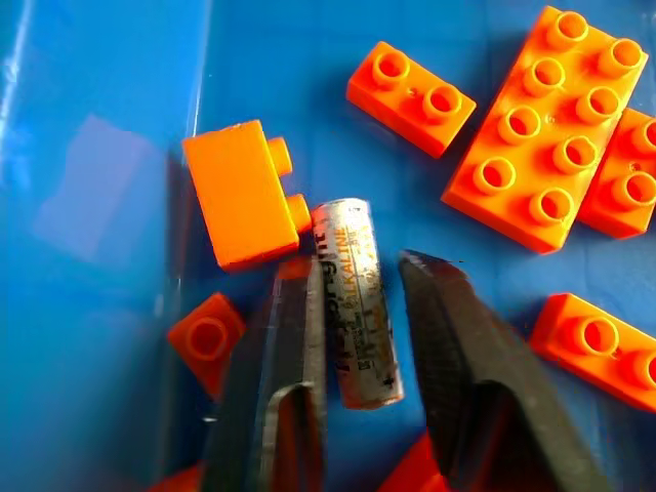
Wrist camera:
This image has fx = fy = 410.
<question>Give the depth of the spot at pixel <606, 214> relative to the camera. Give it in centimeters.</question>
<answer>10.6</answer>
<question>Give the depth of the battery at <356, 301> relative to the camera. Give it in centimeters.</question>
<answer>9.4</answer>
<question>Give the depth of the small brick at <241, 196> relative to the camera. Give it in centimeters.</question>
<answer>9.2</answer>
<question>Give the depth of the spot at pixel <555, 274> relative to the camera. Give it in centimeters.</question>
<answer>10.9</answer>
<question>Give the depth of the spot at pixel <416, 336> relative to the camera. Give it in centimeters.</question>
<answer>8.0</answer>
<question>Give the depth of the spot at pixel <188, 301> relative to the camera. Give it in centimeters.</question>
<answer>10.1</answer>
